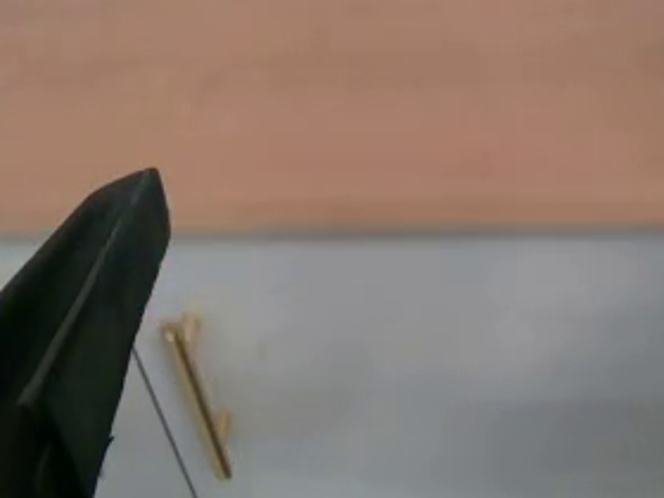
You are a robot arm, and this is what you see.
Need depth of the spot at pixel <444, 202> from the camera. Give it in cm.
about 31.8 cm
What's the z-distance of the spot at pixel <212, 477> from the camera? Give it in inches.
about 19.8 in
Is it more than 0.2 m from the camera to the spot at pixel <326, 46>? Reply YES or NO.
YES
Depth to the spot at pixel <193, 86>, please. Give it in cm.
about 39.3 cm
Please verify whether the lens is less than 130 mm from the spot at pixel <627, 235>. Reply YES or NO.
NO
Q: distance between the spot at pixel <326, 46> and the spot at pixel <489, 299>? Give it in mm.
about 165 mm
